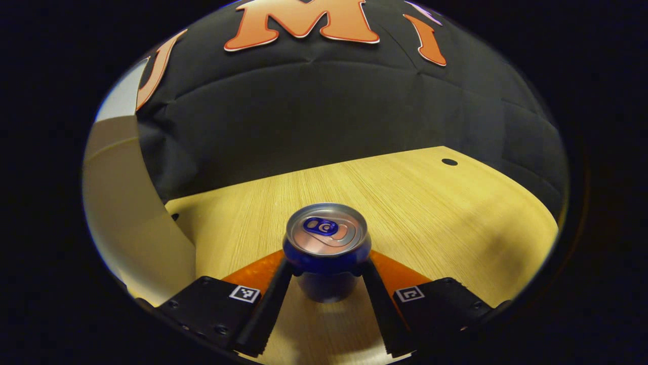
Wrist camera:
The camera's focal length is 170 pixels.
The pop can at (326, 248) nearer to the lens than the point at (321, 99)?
Yes
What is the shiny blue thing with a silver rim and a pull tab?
A drink can
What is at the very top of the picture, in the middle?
It is a large orange letter M on a dark backdrop.
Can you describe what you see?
Your gripper's two fingers are around a blue drink can on a light wooden table, with a dark backdrop and large orange letters behind it.
